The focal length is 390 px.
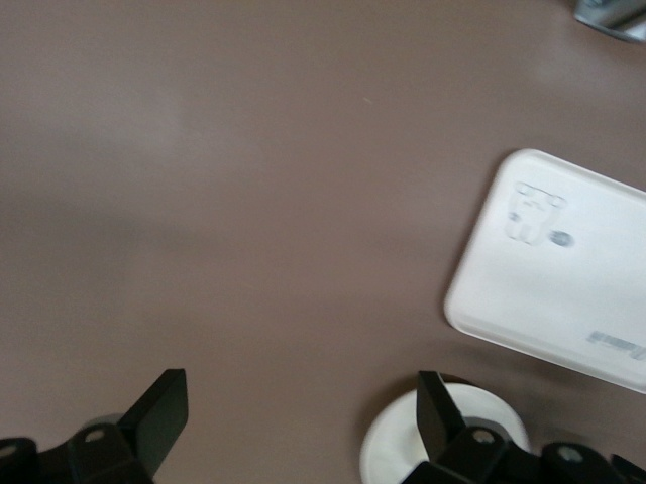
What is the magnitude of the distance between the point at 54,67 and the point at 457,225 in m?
0.467

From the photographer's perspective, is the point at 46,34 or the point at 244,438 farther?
the point at 244,438

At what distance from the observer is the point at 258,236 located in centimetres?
44.1

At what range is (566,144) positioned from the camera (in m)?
0.441

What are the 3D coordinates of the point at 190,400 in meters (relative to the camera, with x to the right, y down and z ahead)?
(-0.163, 0.186, 0.468)

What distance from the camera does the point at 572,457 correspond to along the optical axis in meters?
0.095

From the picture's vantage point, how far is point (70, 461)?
0.097 meters

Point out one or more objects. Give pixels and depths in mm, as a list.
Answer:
- tray (560,272): 458 mm

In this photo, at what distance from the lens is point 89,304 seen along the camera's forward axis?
1.459ft

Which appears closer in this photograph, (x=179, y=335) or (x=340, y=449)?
(x=179, y=335)

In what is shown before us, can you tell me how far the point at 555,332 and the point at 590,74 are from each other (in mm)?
298

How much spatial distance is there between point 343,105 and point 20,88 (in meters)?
0.339

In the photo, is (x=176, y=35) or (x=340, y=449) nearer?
(x=176, y=35)

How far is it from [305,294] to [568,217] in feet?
1.041

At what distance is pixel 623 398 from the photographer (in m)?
0.492

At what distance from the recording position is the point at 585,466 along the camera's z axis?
0.092 metres

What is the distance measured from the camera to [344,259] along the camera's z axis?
0.450 m

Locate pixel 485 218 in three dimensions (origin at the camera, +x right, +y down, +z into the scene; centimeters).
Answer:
(18.1, -3.2, 44.5)
